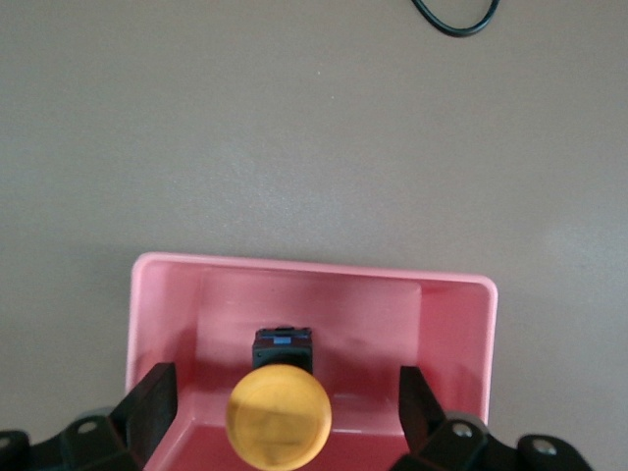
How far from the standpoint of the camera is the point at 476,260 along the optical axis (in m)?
0.222

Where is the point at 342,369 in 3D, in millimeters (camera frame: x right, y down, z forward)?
(15, 76, 218)

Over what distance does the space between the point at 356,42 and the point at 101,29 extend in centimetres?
14.7

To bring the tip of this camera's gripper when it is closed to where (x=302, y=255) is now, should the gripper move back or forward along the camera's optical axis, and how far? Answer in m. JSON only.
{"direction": "forward", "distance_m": 0.055}

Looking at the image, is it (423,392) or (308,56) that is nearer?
(423,392)

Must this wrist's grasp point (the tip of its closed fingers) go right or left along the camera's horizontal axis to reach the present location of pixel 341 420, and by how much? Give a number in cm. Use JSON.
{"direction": "right", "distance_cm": 2.5}

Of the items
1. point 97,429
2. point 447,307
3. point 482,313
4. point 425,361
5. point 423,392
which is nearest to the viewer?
point 97,429

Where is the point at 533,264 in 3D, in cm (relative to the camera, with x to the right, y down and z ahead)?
(12.9, 1.6, 22.4)

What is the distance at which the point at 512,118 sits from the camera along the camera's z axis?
0.224 meters

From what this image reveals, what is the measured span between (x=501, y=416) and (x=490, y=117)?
0.177 meters

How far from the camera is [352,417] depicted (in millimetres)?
218

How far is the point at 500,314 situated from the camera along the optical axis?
0.730 feet

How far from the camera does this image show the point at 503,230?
0.732ft

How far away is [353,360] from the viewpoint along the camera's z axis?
0.218 meters

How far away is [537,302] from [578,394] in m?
0.060

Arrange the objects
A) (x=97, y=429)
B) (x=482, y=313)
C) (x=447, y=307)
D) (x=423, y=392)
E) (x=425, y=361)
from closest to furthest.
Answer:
(x=97, y=429) → (x=423, y=392) → (x=482, y=313) → (x=447, y=307) → (x=425, y=361)

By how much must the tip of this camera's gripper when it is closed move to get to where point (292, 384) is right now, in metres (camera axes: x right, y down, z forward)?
(0.002, -0.006, -0.027)

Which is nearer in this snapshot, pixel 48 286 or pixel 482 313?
pixel 482 313

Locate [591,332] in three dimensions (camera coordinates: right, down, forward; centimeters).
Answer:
(16.4, 5.7, 22.5)

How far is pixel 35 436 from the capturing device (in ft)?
0.693

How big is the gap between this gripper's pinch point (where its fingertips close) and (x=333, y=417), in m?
0.072

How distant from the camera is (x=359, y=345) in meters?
0.218

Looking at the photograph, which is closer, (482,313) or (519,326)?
(482,313)

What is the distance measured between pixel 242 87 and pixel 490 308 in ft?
0.570

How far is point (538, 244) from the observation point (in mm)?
224

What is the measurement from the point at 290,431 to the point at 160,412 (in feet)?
0.154

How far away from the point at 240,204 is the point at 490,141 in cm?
15.1
